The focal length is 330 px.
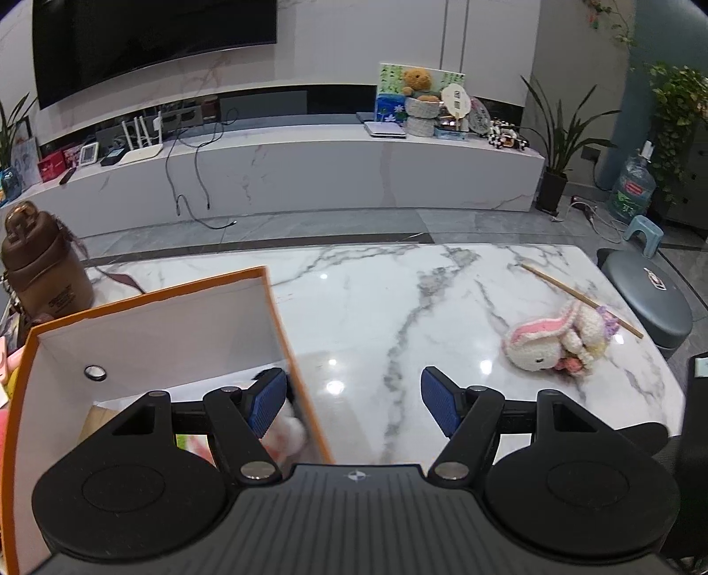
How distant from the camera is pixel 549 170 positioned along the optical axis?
1.395 meters

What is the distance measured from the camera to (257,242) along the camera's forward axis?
1.159 m

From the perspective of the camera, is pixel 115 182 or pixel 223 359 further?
pixel 115 182

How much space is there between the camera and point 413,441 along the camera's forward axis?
255mm

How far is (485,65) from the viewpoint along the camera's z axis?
116.5cm

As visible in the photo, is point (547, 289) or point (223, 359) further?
point (547, 289)

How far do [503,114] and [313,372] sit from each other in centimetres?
161.8

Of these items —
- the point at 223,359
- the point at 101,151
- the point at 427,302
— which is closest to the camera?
the point at 223,359

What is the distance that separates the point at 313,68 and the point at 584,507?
1.484 metres

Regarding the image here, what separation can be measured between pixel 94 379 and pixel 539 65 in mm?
1899

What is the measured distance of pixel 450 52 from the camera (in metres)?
1.120

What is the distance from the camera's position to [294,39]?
1023 mm

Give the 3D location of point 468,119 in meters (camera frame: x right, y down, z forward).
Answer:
(0.509, -0.797, 1.277)

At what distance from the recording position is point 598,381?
296 mm

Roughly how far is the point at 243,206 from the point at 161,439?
1320 mm

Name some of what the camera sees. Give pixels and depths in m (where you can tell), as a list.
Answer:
- wooden stick [581, 298]
- pink-striped plush [283, 438]
- marble tabletop [398, 301]: 0.378 m
- grey round stool [646, 301]

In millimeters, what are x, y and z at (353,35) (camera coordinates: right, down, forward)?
(-11, -1066, 1045)

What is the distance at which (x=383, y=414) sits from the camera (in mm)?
274
